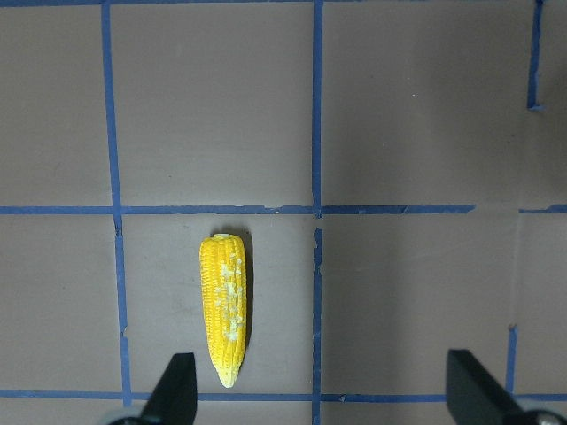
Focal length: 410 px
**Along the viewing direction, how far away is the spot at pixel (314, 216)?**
Looks like 48.8 cm.

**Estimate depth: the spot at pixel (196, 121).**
47.6 cm from the camera.

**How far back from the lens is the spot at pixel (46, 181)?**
The spot at pixel (46, 181) sits about 48.8 cm away.

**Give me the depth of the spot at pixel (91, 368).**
Roughly 51.9 cm from the viewpoint.

